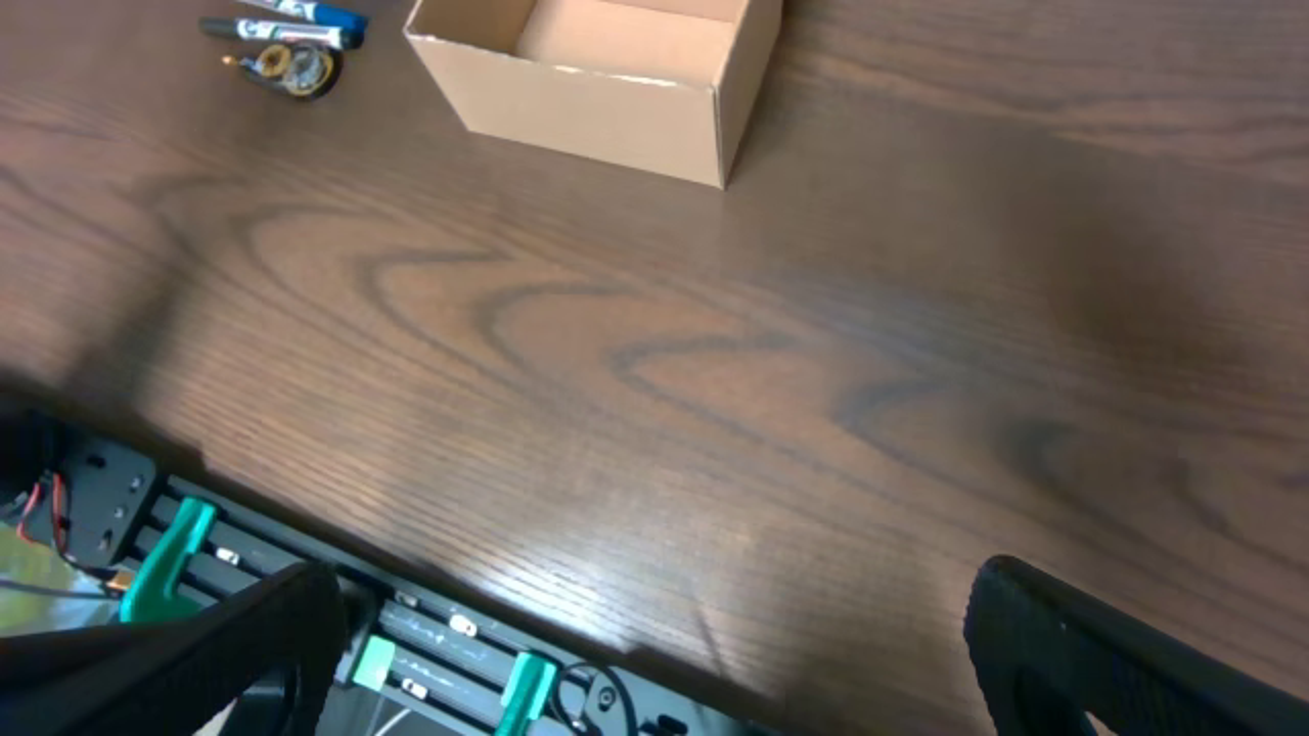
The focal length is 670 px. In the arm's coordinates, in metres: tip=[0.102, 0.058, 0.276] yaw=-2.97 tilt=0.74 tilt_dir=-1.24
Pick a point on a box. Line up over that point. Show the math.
Box: at (610, 80)
Where the gripper would land: (727, 581)
Offset right in the image ≈ -0.051 m
Offset up in the image ≈ 0.257 m
Image right, in the arm's axes = (cos(yaw), sin(yaw)) = (cos(-2.97), sin(-2.97)) = (-0.985, -0.171)
Image up, in the arm's axes = (-sin(yaw), cos(yaw)) = (0.171, -0.985)
Move = offset right * image right + offset up * image up = -0.051 * (-0.985, -0.171) + 0.257 * (0.171, -0.985) = (0.094, -0.244) m
Goal = tip + move = (0.102, 0.058) + (0.094, -0.244) = (0.196, -0.186) m
Distance to move = sqrt(0.094^2 + (-0.244)^2) = 0.261 m
Lined up before the move (within 0.02 m)? 0.261 >= 0.02, so no
